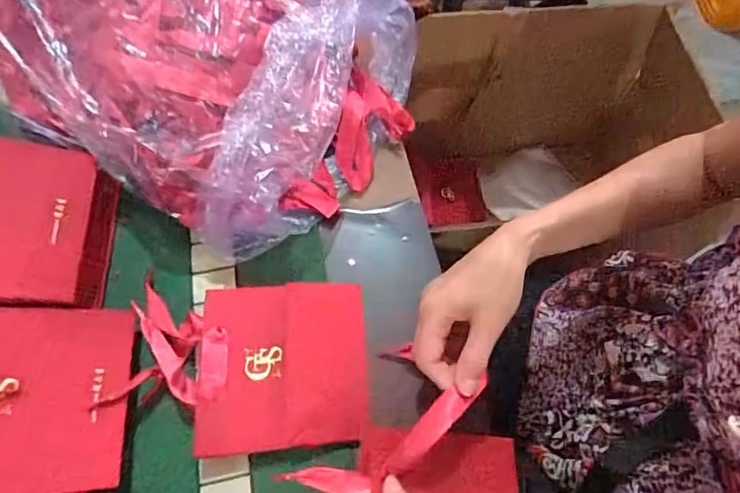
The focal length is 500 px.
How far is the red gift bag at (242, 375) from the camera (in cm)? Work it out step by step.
Edge pixels: (137, 323), (364, 323)
Physical span ≈ 19.9 cm
Apparent span = 364 - 137 = 227 px
Depth = focal length · physical span / apparent span = 500 · 19.9 / 227 = 43.8 cm
